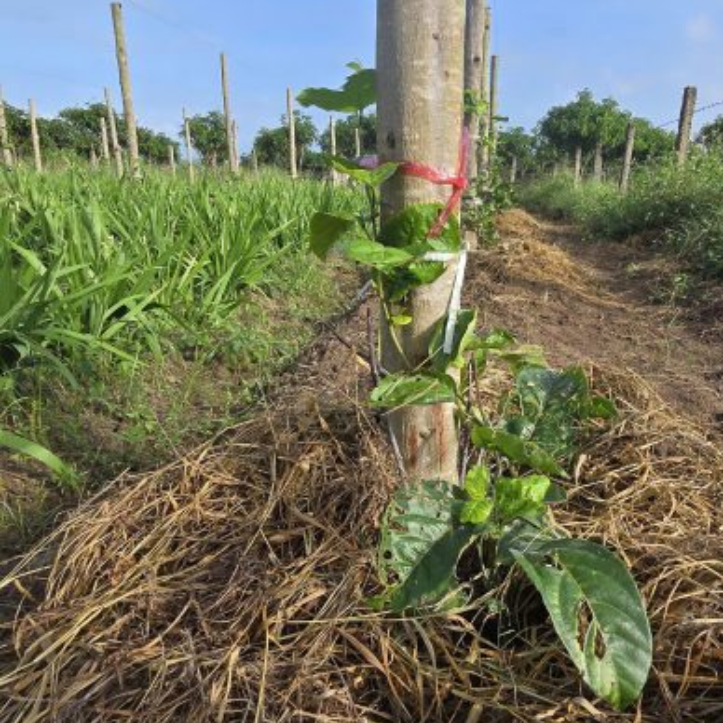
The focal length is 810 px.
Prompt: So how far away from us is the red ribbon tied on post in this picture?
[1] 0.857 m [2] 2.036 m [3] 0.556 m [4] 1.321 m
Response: [1]

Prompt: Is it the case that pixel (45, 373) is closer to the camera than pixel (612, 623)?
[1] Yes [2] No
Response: [2]

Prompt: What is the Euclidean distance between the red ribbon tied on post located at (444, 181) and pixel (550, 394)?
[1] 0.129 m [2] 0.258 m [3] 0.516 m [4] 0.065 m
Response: [2]

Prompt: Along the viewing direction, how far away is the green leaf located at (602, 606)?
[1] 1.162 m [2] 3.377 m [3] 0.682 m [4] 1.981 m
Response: [3]

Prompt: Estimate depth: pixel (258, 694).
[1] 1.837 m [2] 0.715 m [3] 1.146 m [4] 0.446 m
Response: [2]

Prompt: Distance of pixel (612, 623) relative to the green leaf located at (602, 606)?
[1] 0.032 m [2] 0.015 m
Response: [2]

